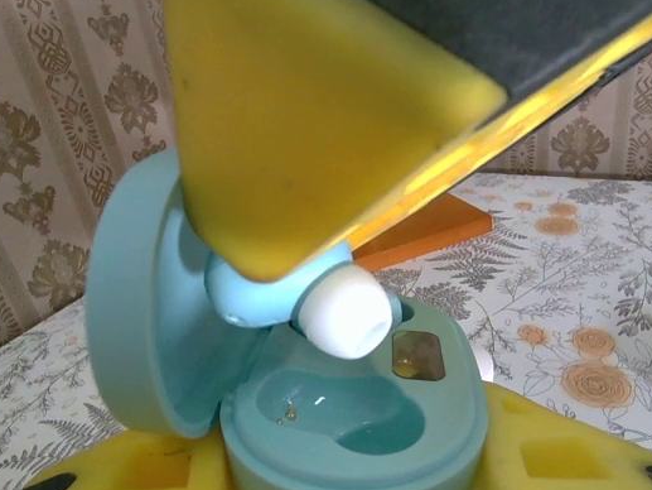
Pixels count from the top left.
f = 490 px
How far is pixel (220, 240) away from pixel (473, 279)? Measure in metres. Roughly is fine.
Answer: Approx. 0.38 m.
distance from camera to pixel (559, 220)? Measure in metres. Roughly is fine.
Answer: Approx. 0.48 m.
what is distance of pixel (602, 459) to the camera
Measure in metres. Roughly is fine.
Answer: Approx. 0.06 m.
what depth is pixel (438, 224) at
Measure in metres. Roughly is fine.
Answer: Approx. 0.48 m.
